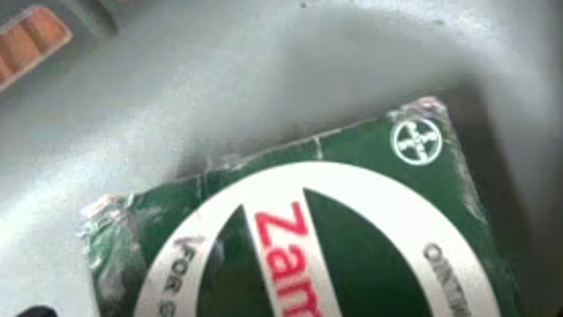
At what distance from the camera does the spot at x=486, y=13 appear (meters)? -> 0.123 m.
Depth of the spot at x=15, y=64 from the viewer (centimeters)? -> 11.7 cm.
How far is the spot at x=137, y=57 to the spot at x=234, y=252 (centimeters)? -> 5.1 cm.
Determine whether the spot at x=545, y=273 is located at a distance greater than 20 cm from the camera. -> No.
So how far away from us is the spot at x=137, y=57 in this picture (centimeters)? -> 12.9 cm.
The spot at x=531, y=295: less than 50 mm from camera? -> No.
